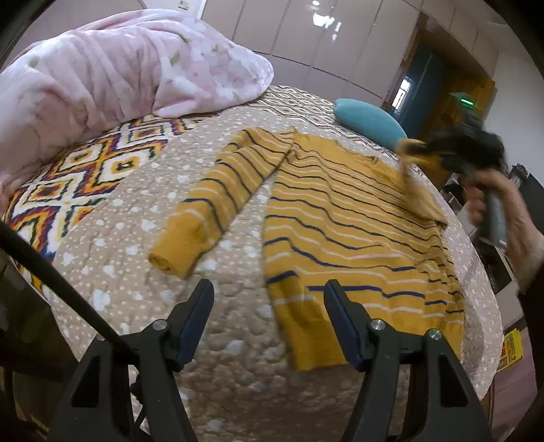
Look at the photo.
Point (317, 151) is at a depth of 440mm.
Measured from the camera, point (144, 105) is 373mm away.
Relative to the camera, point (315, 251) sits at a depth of 218mm.
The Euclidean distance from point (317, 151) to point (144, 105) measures 430mm.
